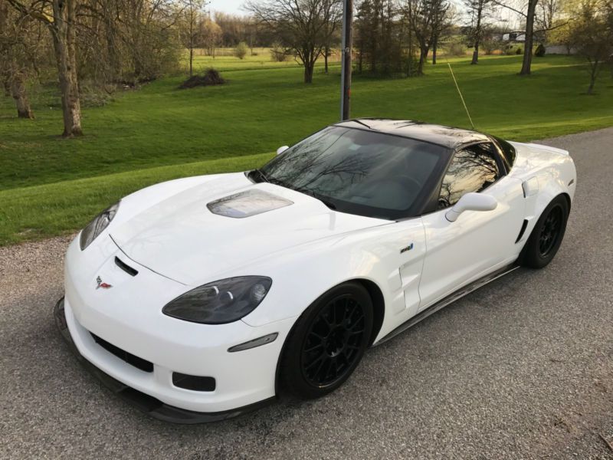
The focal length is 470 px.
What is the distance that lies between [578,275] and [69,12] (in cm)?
1910

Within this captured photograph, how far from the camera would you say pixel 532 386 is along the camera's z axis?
2.83 meters

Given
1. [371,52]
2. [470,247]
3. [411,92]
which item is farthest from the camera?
[371,52]

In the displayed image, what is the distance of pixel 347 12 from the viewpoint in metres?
9.02

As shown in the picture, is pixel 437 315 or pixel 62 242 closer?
pixel 437 315

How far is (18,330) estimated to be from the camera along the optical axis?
3.12 metres

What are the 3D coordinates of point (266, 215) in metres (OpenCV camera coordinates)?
(-0.25, -0.09, 2.95)

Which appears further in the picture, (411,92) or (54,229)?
(411,92)

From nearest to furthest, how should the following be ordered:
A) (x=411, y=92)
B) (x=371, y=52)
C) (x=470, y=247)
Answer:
(x=470, y=247), (x=411, y=92), (x=371, y=52)

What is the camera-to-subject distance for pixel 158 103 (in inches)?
1375

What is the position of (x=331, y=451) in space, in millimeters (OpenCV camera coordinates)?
(120, 1072, 2268)

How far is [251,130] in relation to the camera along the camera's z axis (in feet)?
82.7

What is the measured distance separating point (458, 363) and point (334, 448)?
1144 mm

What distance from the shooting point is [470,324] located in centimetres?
350

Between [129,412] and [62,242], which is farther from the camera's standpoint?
[62,242]

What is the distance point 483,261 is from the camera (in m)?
3.62

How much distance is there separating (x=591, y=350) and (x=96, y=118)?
29.2 metres

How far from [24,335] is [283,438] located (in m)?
1.90

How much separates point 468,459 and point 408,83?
42015 millimetres

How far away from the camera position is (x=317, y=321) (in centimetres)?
245

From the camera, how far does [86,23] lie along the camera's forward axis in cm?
1809

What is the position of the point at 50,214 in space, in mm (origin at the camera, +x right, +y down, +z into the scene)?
(-3156, -194, 5793)

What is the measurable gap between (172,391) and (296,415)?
2.26 feet
